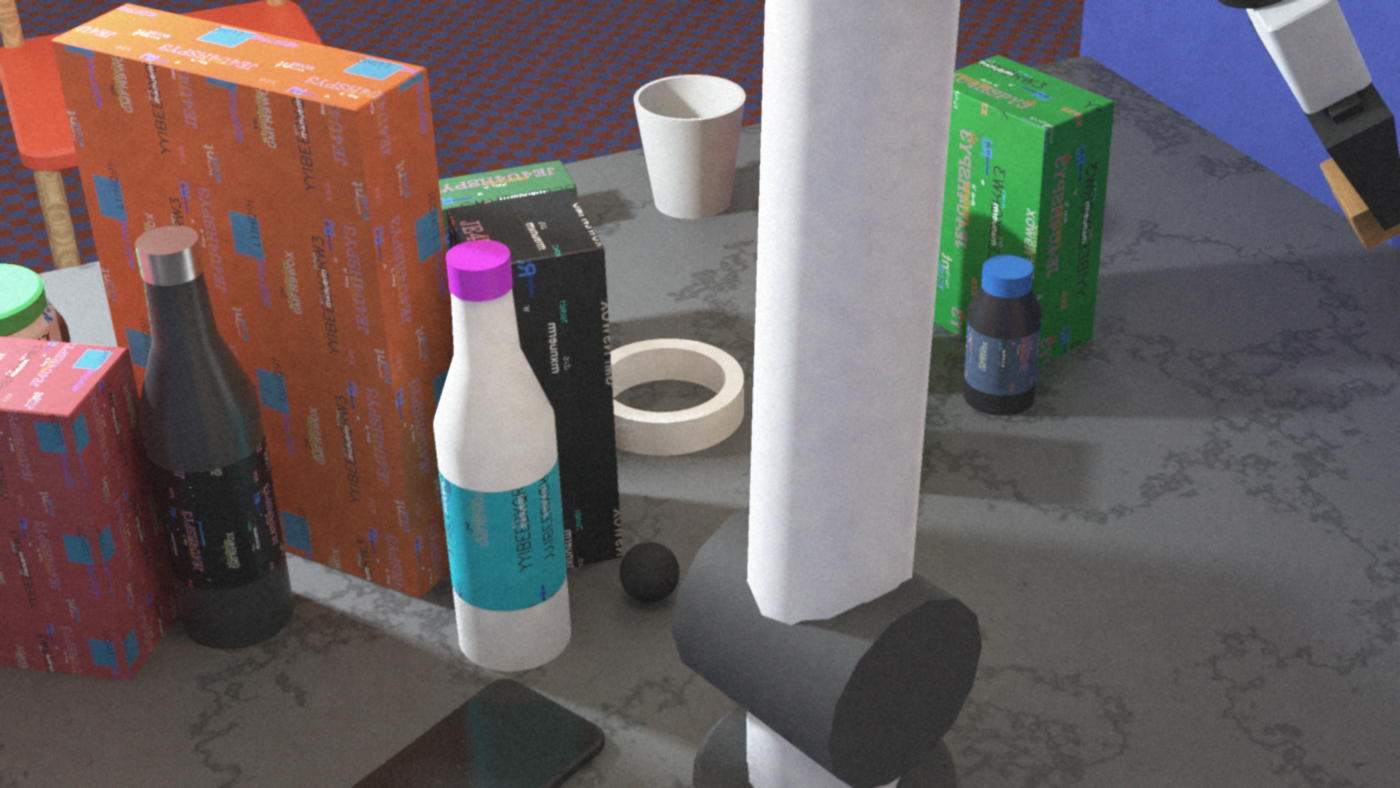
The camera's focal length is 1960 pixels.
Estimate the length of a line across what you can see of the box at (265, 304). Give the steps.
True span ≈ 29.9 cm
Opposite edges: (236, 27), (292, 552)
Span in the image = √((292 - 236)² + (552 - 27)²) = 528 px
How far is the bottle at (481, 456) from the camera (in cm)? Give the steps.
True span ≈ 5.9 cm
Opposite edges: (438, 460), (556, 450)
Span in the image = √((556 - 438)² + (460 - 450)²) = 118 px
Depth = focal length × true span / span in the image = 1960 × 5.9 / 118 = 98.0 cm
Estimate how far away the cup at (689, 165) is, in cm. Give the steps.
True span ≈ 11.0 cm
Opposite edges: (689, 75), (689, 218)
Span in the image = 218 - 75 = 143 px
Depth = focal length × true span / span in the image = 1960 × 11.0 / 143 = 150.8 cm
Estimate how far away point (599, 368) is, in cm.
103.6
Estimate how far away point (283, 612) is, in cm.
105.7
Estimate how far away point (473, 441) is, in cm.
95.1
